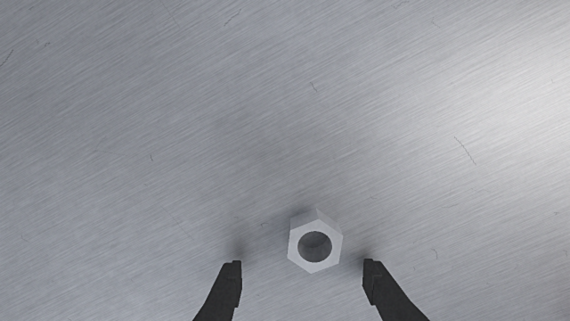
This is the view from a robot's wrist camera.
Give me the range from the camera to the nut located at (x=315, y=254). Round it.
The camera sees the nut located at (x=315, y=254) at a depth of 5 inches.
depth from camera for point (x=270, y=316)
Round it.
Along the camera's viewing axis, point (x=270, y=316) is 6 inches out.
depth of point (x=91, y=147)
Round it.
Point (x=91, y=147) sits 5 inches from the camera.
Judge whether point (x=206, y=32) lies more than 3 inches away from the camera. Answer yes or no.
Yes
How far does point (x=81, y=100) lie from the point of view of this shot? Round it.
The depth of point (x=81, y=100) is 5 inches.
Are the camera and point (x=338, y=219) separated by more than 2.5 inches? Answer yes or no.
Yes
how far away is point (x=81, y=100) from the nut located at (x=315, y=254)
Round it.
As the crow flies, the nut located at (x=315, y=254) to point (x=81, y=100) is 6 inches.
